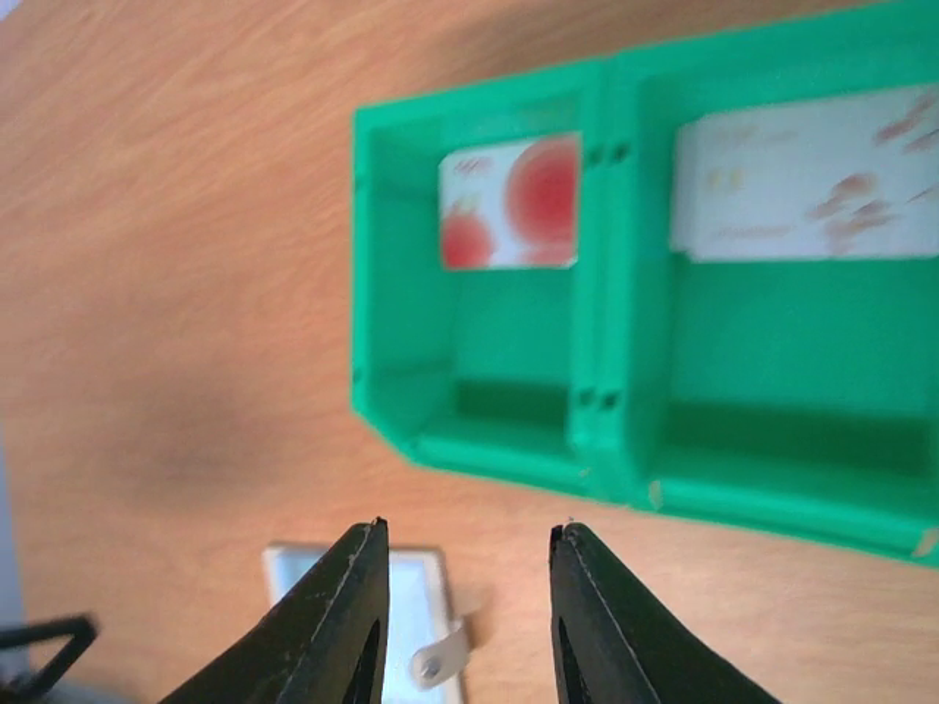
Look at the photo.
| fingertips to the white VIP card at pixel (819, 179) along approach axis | 151mm |
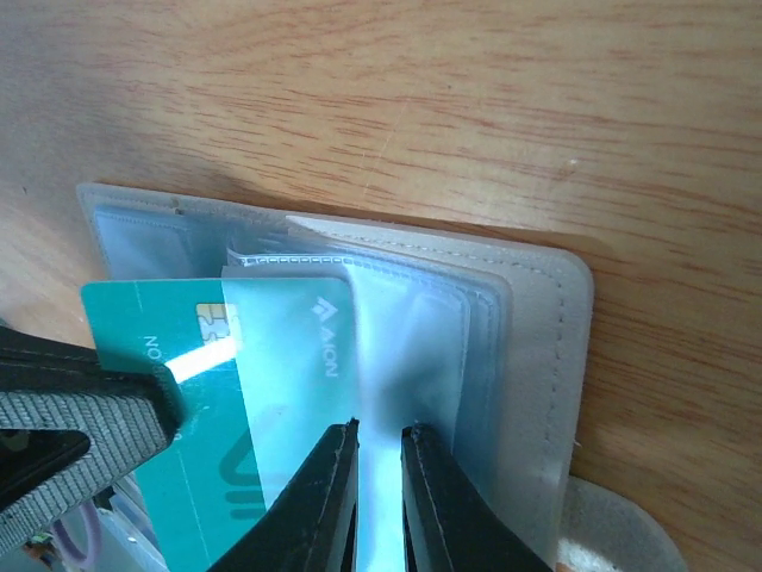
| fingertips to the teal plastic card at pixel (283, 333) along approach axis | 7mm |
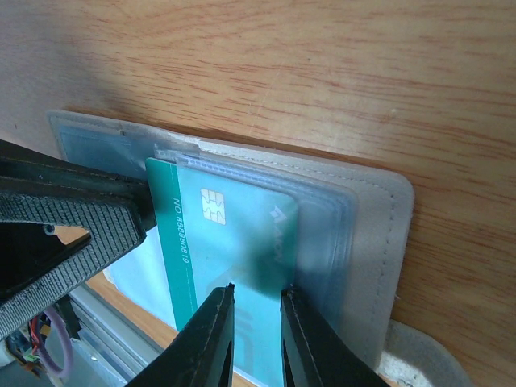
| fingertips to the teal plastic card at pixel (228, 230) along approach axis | 9mm |
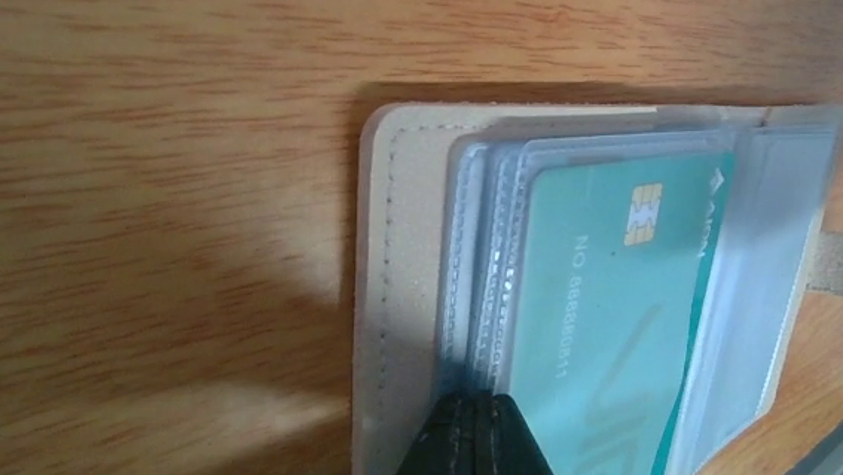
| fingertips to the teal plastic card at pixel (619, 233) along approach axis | 22mm |
